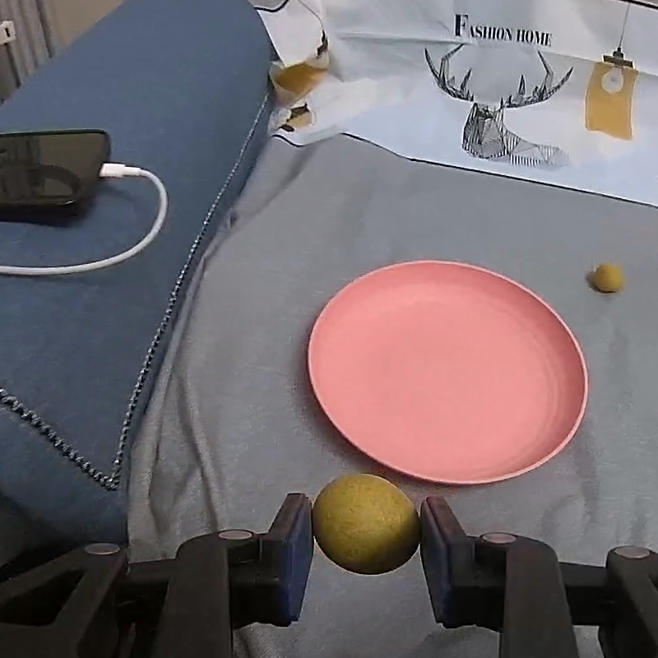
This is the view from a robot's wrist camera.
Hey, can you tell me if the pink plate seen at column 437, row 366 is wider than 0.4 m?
no

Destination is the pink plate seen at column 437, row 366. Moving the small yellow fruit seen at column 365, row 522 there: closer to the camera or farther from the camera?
farther

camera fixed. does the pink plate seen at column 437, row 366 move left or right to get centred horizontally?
left

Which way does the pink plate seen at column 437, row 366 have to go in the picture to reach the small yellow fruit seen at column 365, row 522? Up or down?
down

